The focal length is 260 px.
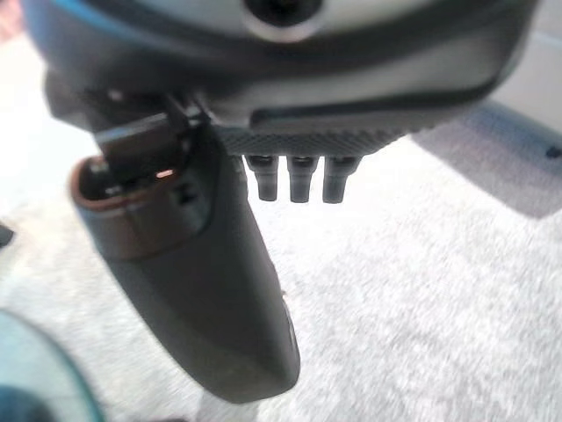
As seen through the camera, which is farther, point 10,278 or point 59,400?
point 10,278

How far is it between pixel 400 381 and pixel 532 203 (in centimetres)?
39.4

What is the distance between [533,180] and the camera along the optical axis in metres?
0.494

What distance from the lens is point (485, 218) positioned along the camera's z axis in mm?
483

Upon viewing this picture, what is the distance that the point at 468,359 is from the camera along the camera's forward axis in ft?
1.293

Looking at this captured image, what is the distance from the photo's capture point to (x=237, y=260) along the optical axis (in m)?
0.069

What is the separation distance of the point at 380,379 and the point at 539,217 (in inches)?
15.44

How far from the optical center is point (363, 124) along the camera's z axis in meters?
0.058

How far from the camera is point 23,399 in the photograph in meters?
0.173

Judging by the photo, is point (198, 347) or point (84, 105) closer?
point (84, 105)

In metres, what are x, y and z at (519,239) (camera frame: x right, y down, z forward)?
(0.408, 0.034, 0.450)

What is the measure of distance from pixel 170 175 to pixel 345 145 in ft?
0.156

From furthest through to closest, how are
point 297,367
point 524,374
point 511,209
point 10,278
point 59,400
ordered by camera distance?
point 10,278 > point 511,209 > point 524,374 > point 59,400 > point 297,367

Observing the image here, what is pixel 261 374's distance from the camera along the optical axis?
87mm

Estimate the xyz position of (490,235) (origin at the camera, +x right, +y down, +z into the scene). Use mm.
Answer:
(370, 27, 466)

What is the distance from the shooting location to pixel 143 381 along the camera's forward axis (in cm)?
49.8

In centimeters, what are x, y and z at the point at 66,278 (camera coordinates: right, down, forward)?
(-55.1, 14.9, 67.3)

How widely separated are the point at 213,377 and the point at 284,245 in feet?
1.600

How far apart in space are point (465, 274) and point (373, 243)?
0.155m

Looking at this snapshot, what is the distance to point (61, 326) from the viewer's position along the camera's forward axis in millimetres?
606

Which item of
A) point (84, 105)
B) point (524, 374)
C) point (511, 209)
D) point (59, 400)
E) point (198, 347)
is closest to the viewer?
point (84, 105)

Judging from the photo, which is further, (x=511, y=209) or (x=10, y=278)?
(x=10, y=278)

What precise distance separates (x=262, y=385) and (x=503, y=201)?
585mm
